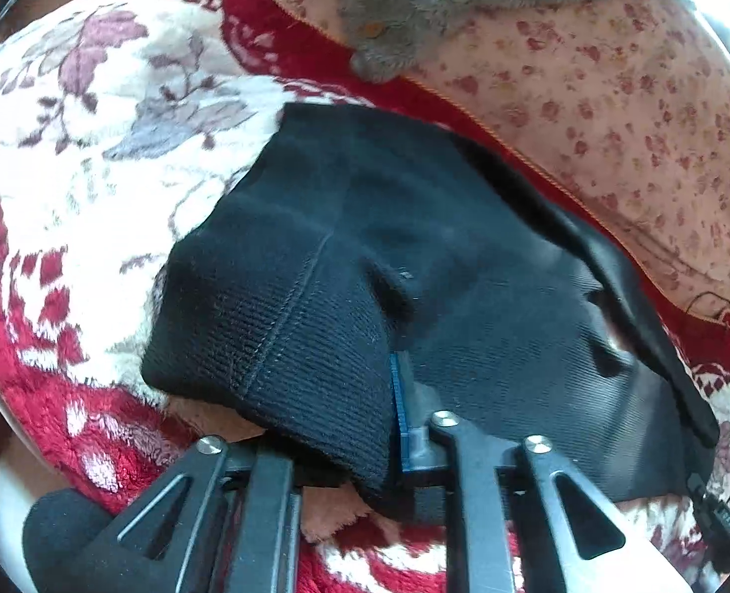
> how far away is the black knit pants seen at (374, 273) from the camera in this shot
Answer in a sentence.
Seen from the camera, the black knit pants seen at (374, 273) lies at a depth of 4.6 inches.
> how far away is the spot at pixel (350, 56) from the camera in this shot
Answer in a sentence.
Seen from the camera, the spot at pixel (350, 56) lies at a depth of 11.8 inches.
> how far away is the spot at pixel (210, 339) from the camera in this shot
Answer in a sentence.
Seen from the camera, the spot at pixel (210, 339) lies at a depth of 3.0 inches.
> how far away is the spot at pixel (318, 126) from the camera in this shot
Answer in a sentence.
Seen from the camera, the spot at pixel (318, 126) lies at a depth of 7.2 inches.
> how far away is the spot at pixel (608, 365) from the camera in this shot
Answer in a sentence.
Seen from the camera, the spot at pixel (608, 365) lies at a depth of 6.0 inches.
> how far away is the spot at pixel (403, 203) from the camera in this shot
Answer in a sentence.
Seen from the camera, the spot at pixel (403, 203) lies at a depth of 6.2 inches.
